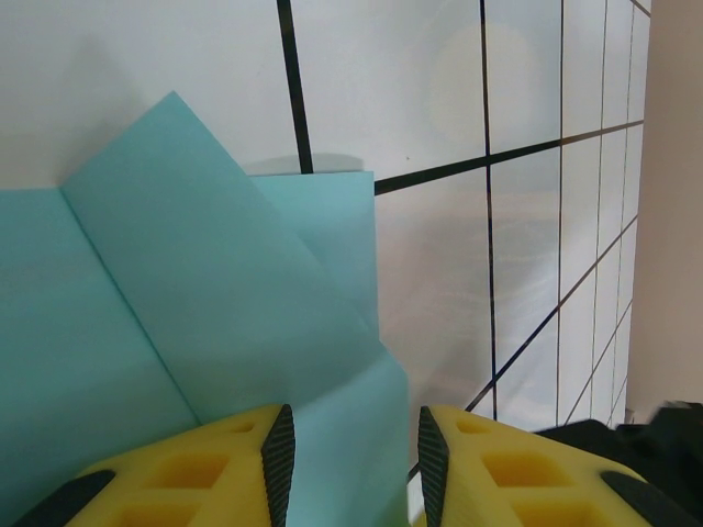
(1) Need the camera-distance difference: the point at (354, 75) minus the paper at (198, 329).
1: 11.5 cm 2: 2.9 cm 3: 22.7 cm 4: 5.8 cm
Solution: 2
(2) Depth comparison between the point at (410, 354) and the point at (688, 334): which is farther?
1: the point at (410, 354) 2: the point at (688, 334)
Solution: 2
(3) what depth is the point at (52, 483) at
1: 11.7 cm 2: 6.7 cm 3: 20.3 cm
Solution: 2
